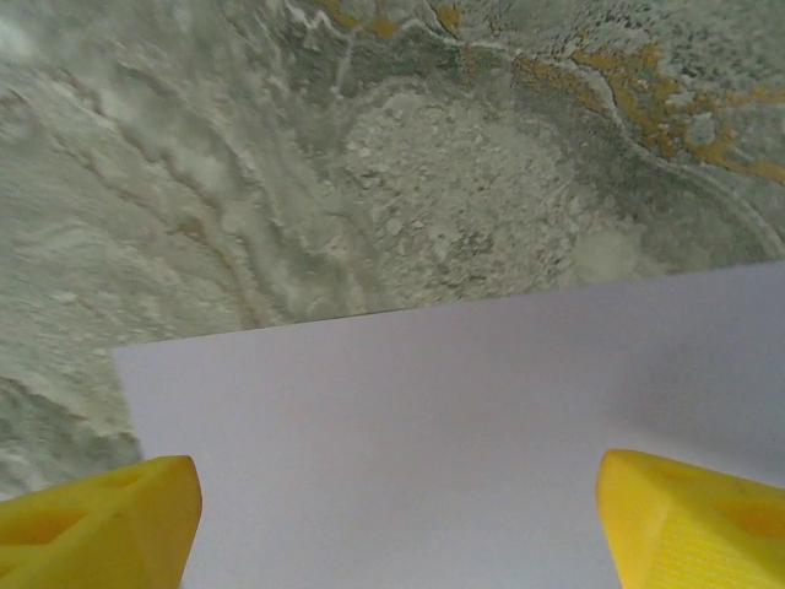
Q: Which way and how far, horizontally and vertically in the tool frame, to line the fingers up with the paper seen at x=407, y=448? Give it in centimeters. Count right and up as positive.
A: (0.3, -2.1)
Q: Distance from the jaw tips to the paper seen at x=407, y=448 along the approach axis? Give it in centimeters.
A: 3.0
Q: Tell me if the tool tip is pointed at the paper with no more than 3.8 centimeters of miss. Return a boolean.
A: True
